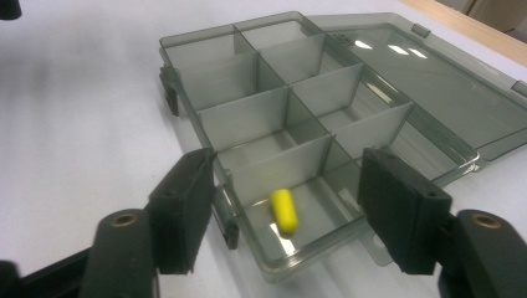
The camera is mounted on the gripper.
How wide is the yellow earplug where the fingers would close on it?
12 mm

How big is the yellow earplug along its longest side?
25 mm

